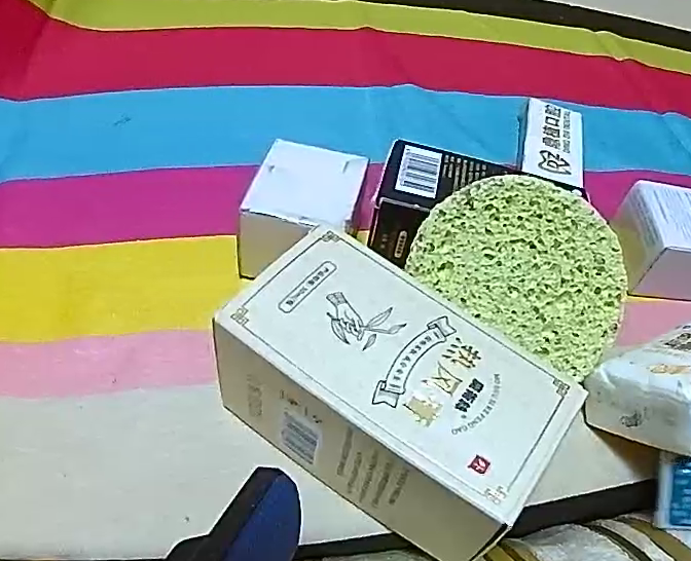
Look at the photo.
more distant of the surface at (369, 282) / the surface at (159, 87): surface at (159, 87)
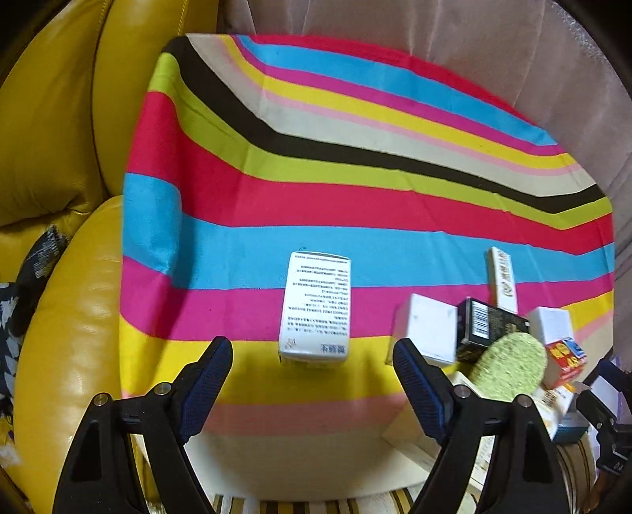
more distant of the surface at (262, 344) / the surface at (242, 261): surface at (242, 261)
